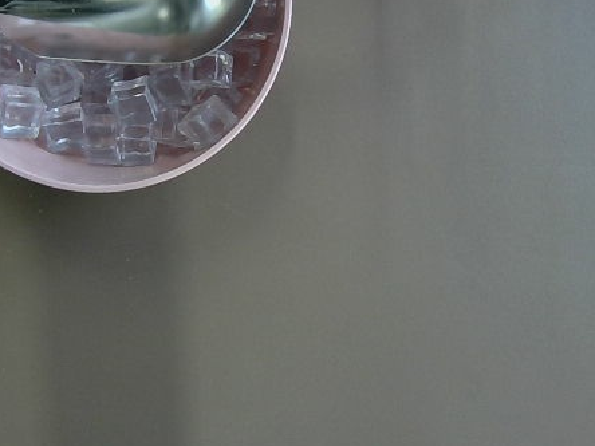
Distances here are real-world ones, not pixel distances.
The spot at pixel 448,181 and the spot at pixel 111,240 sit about 0.228 m from each other.
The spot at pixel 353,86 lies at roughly 0.412 m from the camera.
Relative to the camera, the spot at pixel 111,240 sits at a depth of 0.410 m.
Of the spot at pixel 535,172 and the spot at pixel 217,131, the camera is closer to the spot at pixel 217,131.
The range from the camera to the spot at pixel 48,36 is 0.324 m.
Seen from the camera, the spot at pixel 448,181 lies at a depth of 0.419 m.
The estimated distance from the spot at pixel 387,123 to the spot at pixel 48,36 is 0.217 m.
